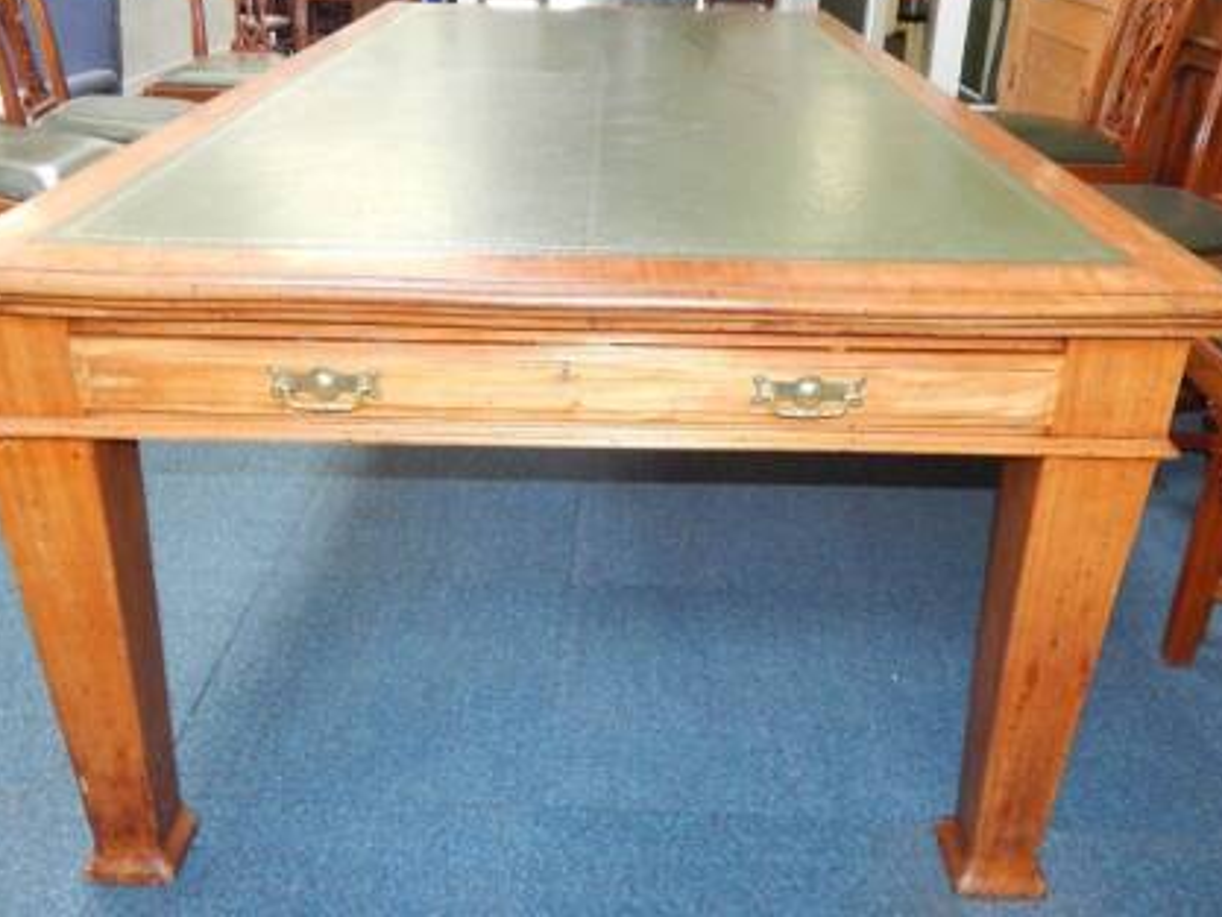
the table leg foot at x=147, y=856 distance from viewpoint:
2.1 m
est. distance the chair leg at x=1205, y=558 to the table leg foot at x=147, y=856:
1.5 m
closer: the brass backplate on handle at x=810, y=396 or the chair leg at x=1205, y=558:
the brass backplate on handle
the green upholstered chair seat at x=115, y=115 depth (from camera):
3.6 m
